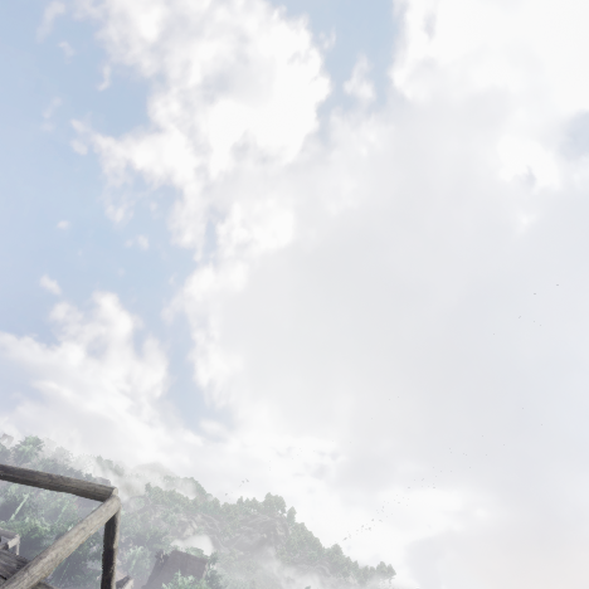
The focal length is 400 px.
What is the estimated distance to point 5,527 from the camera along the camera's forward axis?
35.8m

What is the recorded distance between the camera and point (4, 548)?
9.92 metres

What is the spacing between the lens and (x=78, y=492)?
1258 centimetres

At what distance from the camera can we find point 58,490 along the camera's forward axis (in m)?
12.7

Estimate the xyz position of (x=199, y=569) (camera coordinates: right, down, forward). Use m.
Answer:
(-10.81, 29.68, 46.64)

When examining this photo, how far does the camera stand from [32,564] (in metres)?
9.02

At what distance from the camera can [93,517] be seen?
1126 cm

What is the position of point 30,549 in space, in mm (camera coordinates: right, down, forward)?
(-23310, 21909, 36116)

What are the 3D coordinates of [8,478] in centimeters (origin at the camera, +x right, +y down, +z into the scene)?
(-918, 573, 1287)

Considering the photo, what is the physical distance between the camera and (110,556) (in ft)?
42.7

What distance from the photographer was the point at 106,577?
13296 mm

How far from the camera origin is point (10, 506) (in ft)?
144
